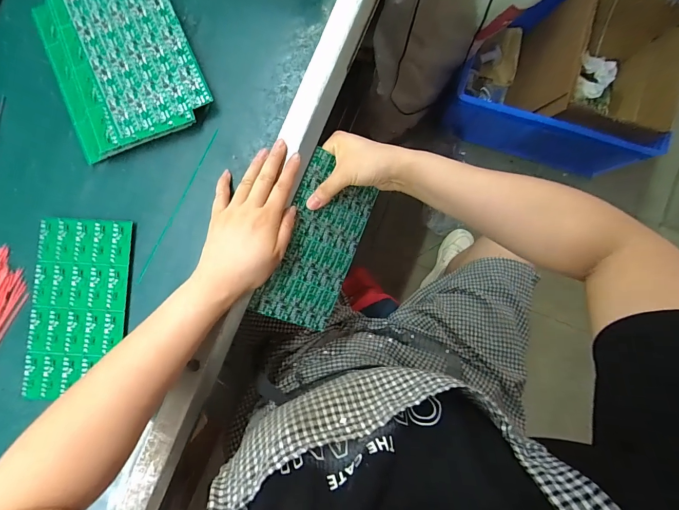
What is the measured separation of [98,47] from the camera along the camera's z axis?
1.159 ft

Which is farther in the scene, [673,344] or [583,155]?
[583,155]

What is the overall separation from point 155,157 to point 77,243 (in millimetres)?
124

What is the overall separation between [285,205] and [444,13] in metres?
0.619

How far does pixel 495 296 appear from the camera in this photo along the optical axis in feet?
1.809

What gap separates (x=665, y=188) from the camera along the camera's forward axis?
105.0 centimetres

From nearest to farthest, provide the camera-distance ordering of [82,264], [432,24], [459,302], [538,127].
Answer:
[82,264]
[459,302]
[432,24]
[538,127]

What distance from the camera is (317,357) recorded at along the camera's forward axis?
1.623ft

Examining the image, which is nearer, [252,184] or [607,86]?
[252,184]

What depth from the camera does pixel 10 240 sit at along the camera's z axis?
14.57 inches

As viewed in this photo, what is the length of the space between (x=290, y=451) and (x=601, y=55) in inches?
52.76

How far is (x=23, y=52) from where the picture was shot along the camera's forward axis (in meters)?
0.370

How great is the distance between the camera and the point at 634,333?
1.023 feet

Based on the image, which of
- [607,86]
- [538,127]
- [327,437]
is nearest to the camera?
[327,437]

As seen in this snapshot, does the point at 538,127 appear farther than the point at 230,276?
Yes

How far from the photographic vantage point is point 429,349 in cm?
52.1

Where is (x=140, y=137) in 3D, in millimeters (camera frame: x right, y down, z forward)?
(-211, -125, 356)

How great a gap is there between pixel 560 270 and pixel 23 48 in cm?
60.6

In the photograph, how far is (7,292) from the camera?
0.364 m

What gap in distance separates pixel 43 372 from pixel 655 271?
22.12 inches

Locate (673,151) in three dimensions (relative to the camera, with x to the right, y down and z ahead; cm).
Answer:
(97.7, -30.3, 103.6)

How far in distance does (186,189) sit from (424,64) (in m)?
0.685

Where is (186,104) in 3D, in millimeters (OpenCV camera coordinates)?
(-162, -158, 355)
